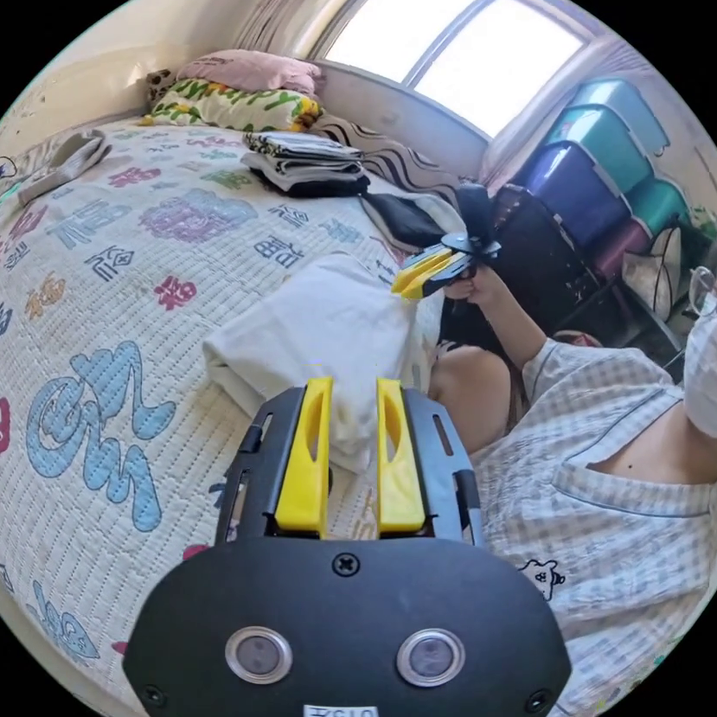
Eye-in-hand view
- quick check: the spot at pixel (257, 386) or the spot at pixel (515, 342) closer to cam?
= spot at pixel (257, 386)
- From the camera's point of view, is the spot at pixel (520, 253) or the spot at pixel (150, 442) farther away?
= spot at pixel (520, 253)
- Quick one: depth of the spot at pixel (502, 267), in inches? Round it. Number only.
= 35
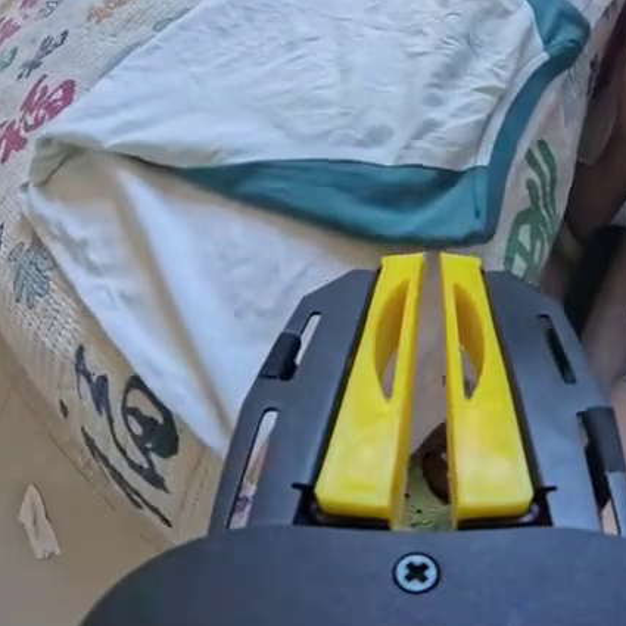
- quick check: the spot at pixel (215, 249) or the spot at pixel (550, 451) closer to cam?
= spot at pixel (550, 451)
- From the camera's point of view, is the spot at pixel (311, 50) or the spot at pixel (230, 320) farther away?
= spot at pixel (311, 50)
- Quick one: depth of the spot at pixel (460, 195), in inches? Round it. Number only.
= 8
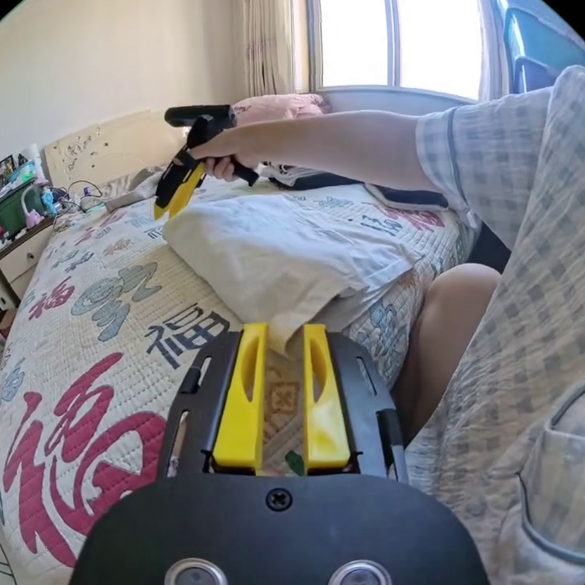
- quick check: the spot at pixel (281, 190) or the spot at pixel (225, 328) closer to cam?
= spot at pixel (225, 328)
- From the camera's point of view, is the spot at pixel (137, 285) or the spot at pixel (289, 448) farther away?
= spot at pixel (137, 285)
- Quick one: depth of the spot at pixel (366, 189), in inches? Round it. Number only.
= 25
